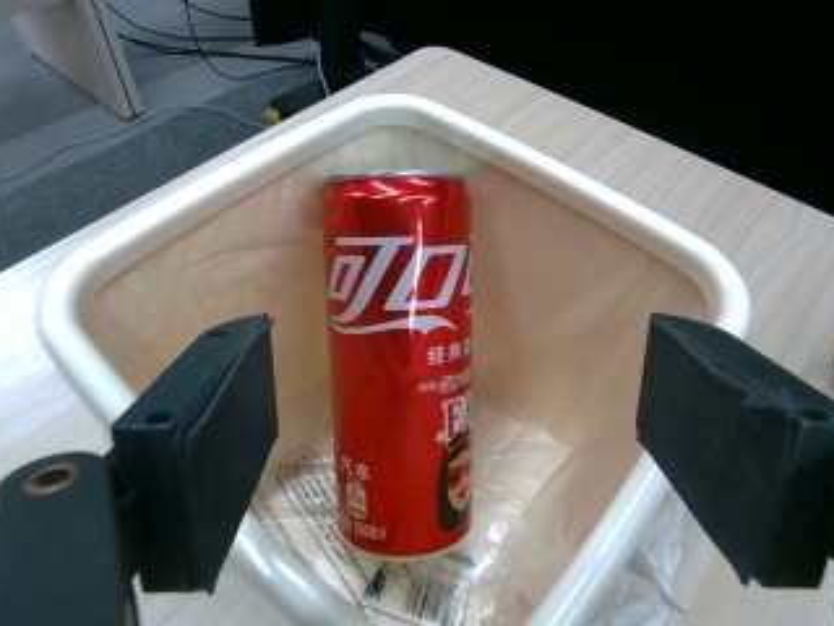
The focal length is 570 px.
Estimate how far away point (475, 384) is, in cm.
29.4
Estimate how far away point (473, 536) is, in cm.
25.5
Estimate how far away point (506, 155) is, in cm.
20.4
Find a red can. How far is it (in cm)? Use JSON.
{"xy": [400, 209], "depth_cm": 19.2}
